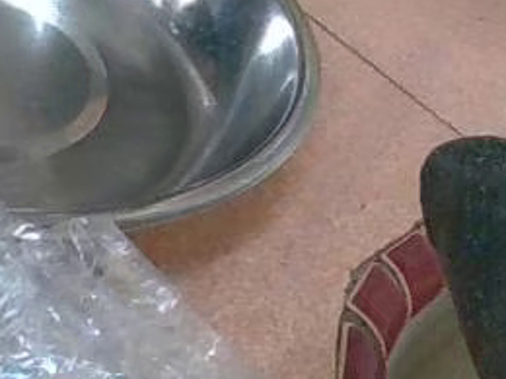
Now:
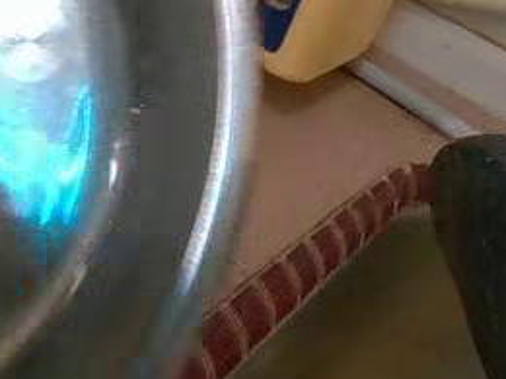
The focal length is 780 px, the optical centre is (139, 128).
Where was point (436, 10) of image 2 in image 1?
out of view
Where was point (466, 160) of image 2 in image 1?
on the gripper
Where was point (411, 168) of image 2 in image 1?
out of view
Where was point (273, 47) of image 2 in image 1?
out of view
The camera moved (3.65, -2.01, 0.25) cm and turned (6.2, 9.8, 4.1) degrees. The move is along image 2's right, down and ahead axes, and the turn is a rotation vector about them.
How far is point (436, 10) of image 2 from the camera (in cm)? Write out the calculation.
Match in image 1: out of view, so can't triangulate
Estimated depth ≈ 44.8 cm
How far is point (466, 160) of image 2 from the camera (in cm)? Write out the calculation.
Match in image 1: it moves with the camera, so can't triangulate
Estimated depth ≈ 9.2 cm
